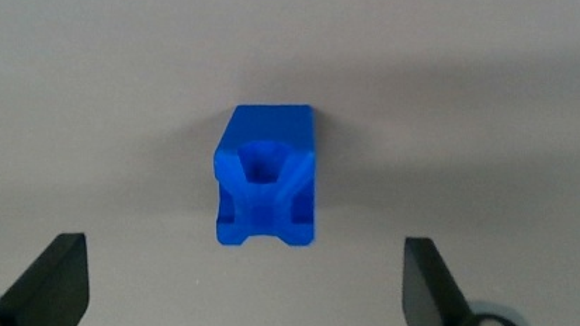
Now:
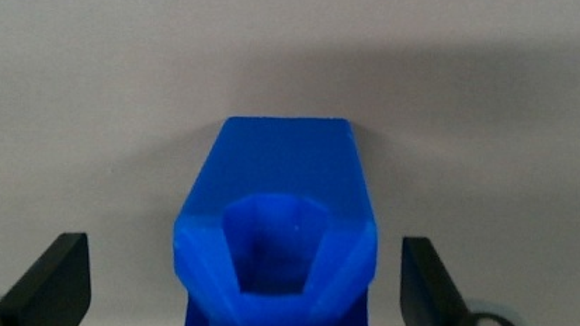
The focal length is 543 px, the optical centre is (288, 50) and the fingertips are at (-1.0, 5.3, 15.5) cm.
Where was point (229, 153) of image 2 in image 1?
[239, 128]
